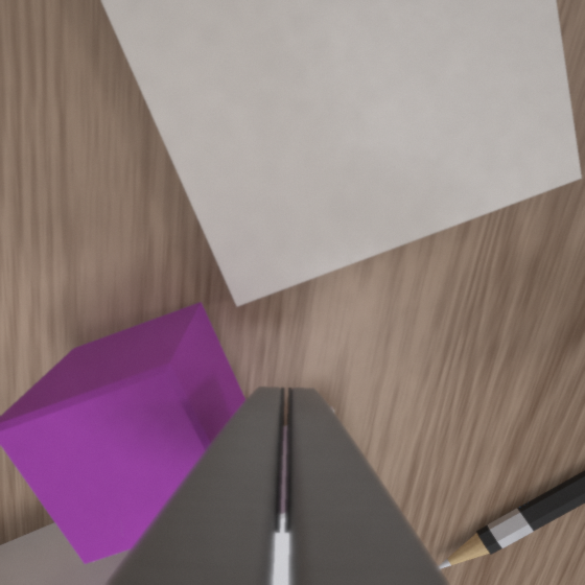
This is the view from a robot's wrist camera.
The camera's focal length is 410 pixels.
<question>In three-dimensional space, how far apart are the pencil located at 522,520 and the tile located at 348,120?</question>
<answer>Estimated: 165 mm.</answer>
<question>depth from camera for the point at 353,43</question>
<answer>The depth is 107 mm.</answer>
<question>I need to know if the tile located at 348,120 is closer than 250 mm to the camera.</question>
<answer>Yes.</answer>
<question>70 mm — is the pencil located at 522,520 closer than that to the camera?</question>
<answer>No.</answer>
